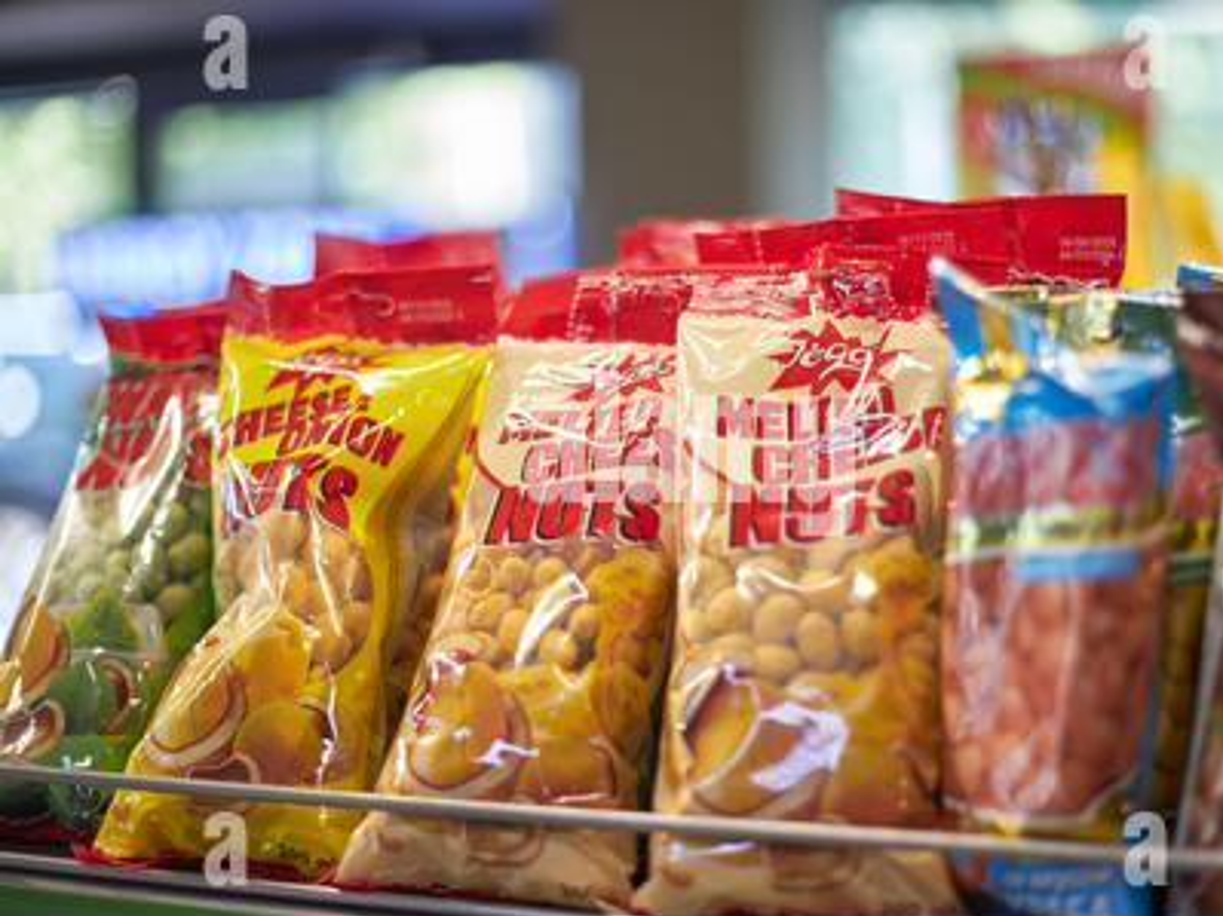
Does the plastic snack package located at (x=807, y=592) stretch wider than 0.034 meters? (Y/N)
Y

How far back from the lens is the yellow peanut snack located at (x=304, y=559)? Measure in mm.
971 millimeters, roughly.

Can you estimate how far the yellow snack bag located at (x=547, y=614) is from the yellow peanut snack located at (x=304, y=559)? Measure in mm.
Roughly 103 millimeters in a straight line.

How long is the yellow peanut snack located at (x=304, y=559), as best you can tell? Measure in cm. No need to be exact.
Looks like 20 centimeters.

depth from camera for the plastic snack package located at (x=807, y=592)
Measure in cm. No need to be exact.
It's about 87 centimeters away.

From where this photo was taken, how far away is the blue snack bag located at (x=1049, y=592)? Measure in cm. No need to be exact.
81 centimeters from the camera.

